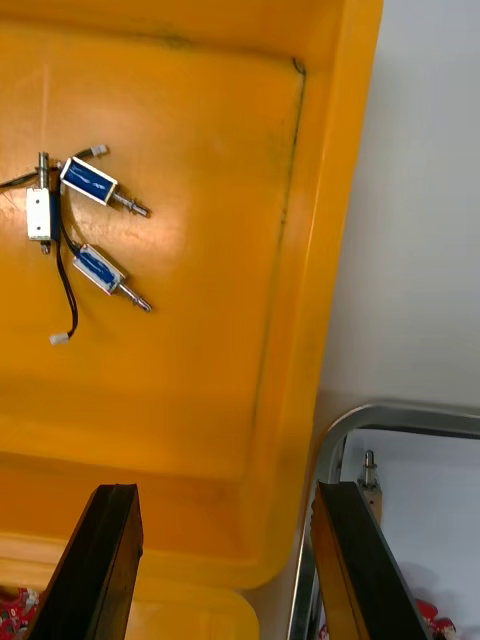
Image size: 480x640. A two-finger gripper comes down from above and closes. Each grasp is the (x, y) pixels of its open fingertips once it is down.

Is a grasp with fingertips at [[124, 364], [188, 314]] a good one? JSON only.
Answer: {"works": false, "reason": "misses"}

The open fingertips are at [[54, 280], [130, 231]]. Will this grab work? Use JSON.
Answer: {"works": true}

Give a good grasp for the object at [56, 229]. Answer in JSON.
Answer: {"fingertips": [[50, 268], [106, 229]]}

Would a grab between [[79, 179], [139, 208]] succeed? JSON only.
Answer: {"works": false, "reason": "too_narrow"}

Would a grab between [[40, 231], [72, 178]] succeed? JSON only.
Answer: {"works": false, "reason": "finger_hits_object"}

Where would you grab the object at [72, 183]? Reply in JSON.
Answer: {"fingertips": [[94, 221], [125, 165]]}

